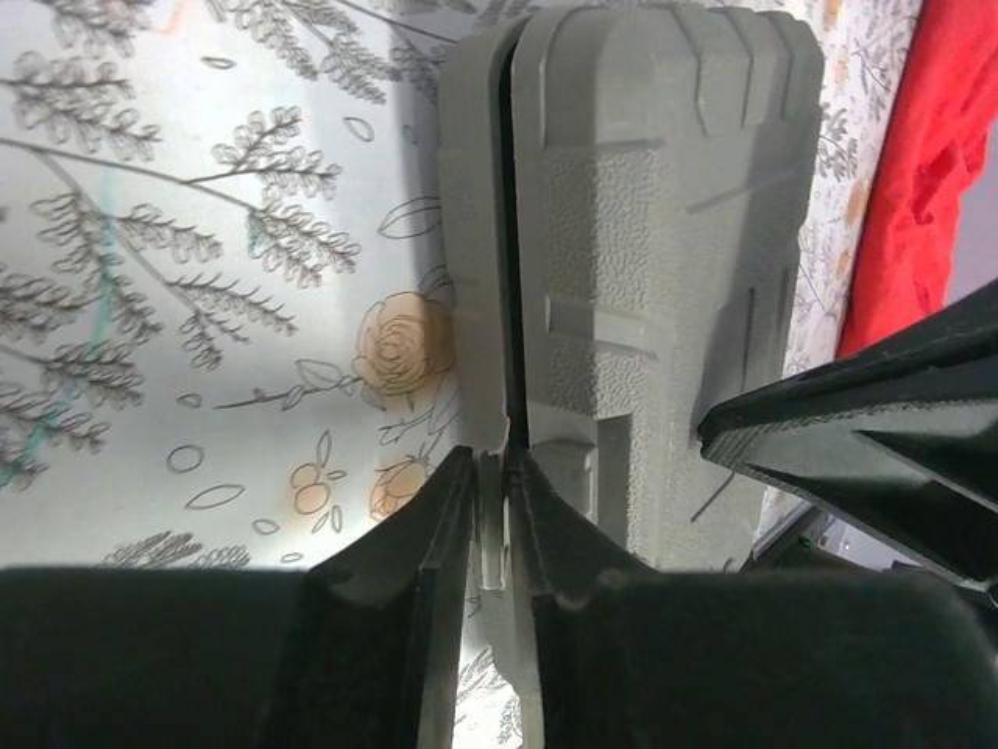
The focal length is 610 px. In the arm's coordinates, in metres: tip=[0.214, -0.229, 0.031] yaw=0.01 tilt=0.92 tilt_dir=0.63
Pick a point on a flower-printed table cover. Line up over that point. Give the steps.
Flower-printed table cover: pixel (226, 344)
Spot straight below the gripper: (486, 458)
Offset right in the image ≈ -0.049 m
Offset up in the image ≈ 0.036 m
Image right, in the arm's axes = (cos(yaw), sin(yaw)) = (cos(0.01), sin(0.01)) = (1.000, 0.010)
Image up, in the arm's axes = (-sin(yaw), cos(yaw)) = (-0.010, 1.000)
Move = offset right · image right + offset up · image up = -0.049 · (1.000, 0.010) + 0.036 · (-0.010, 1.000) = (-0.049, 0.036) m
Goal = tip + move = (0.214, -0.229) + (-0.049, 0.036) = (0.165, -0.193) m
Distance to move = √((-0.049)² + 0.036²) = 0.061 m
Lined up before the move (within 0.02 m)? 0.061 ≥ 0.02, so no
